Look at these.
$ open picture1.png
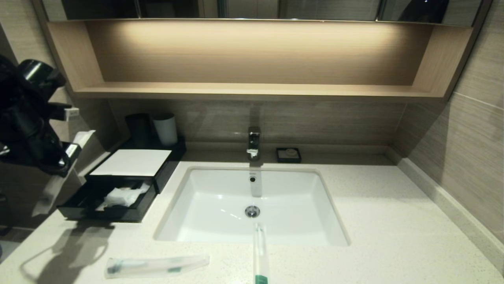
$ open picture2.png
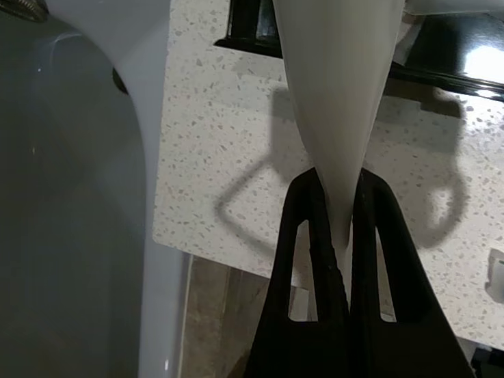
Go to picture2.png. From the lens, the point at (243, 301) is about 0.789 meters away.
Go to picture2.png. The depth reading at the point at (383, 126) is 0.289 meters.
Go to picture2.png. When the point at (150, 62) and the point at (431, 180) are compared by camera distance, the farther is the point at (150, 62).
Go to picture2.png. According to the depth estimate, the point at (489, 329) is 0.299 meters from the camera.
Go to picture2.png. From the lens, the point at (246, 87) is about 0.317 meters away.
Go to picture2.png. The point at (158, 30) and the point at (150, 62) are 0.043 meters apart.
